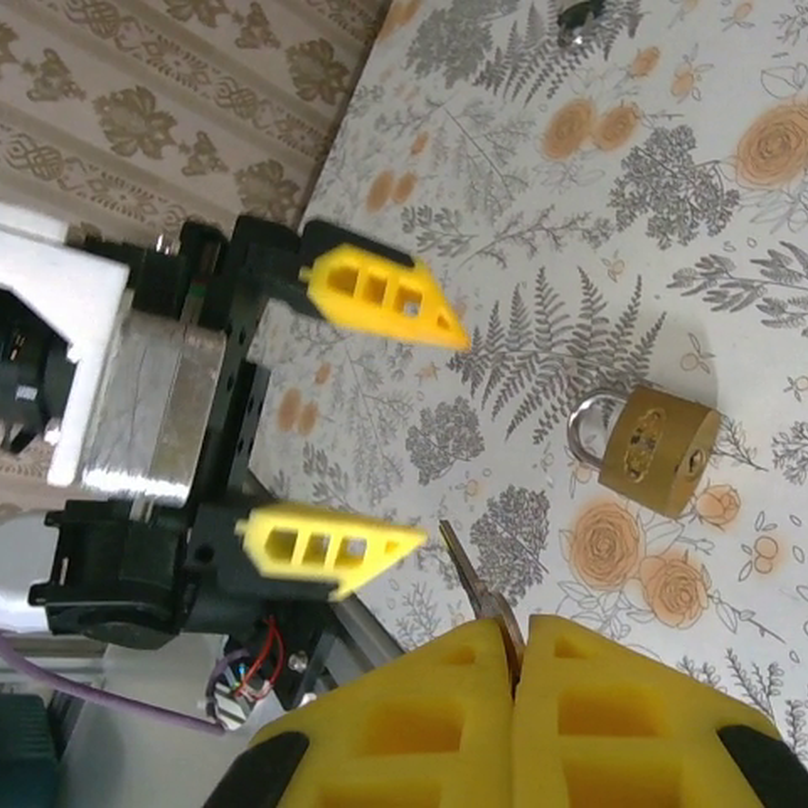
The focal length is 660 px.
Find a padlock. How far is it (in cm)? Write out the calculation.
Location: (660, 441)
Edges: (613, 490), (662, 392)
Apparent size = √((662 - 613)² + (490 - 392)²) = 110 px
Actual size ≈ 4.7 cm
Distance = focal length · actual size / apparent size = 660 · 4.7 / 110 = 28.2 cm
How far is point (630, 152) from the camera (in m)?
0.355
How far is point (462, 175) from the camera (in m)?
0.472
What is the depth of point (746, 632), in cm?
24.2
